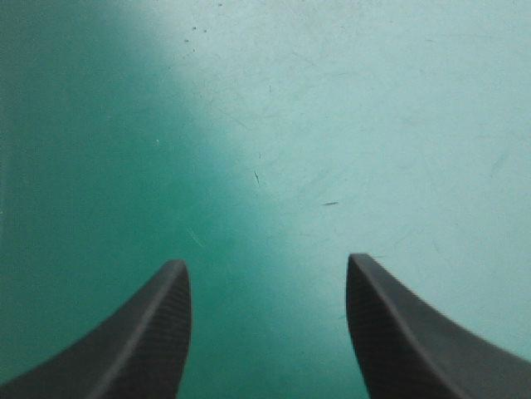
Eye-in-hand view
How much do I need to move up or down, in my own frame, to center the gripper on the teal-green bench cover at (374, 124)?
13 millimetres up
Given the gripper's current pointing direction, how far ahead of the fingertips is the teal-green bench cover at (374, 124)?
151 millimetres
left or right of the jaws: the teal-green bench cover at (374, 124)
Right
